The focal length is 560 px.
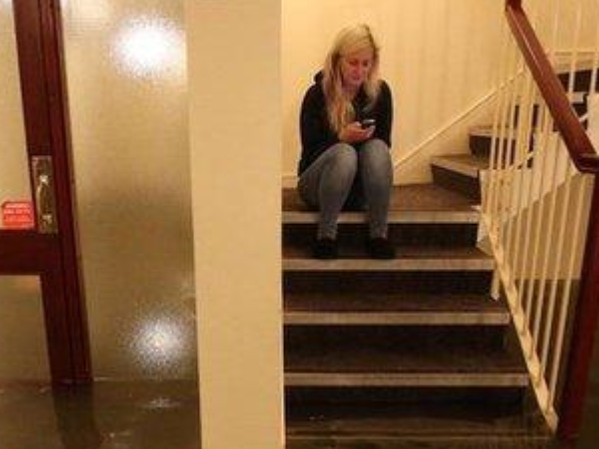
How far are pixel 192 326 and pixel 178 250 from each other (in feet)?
1.08

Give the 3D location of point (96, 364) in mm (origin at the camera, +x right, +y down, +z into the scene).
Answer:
(-848, 582, 2234)

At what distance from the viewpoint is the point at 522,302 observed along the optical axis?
223cm

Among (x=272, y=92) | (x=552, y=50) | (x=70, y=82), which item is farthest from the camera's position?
(x=552, y=50)

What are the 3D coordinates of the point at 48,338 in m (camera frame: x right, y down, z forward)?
(-1.02, 0.46, 2.15)

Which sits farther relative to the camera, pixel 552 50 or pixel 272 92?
pixel 552 50

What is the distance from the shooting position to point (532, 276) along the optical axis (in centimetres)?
206

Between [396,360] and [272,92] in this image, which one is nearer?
[272,92]

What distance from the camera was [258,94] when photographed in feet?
4.19

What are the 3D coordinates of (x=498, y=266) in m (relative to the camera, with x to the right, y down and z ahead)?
(0.75, 0.17, 2.23)

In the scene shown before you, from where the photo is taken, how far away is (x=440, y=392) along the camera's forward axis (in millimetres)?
2091

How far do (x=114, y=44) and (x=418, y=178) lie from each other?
6.42 feet

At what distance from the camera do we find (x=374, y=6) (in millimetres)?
3125

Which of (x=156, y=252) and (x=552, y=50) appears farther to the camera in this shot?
(x=552, y=50)

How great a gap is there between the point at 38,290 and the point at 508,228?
185 cm

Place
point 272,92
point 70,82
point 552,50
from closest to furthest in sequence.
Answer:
point 272,92, point 70,82, point 552,50

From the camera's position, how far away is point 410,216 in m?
2.39

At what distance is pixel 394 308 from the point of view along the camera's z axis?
2.15m

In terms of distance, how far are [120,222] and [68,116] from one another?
43 centimetres

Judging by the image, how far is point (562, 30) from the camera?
3.26 metres

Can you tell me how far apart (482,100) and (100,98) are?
7.06 feet

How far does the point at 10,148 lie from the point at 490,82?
254cm

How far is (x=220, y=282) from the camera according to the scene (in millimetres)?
1371
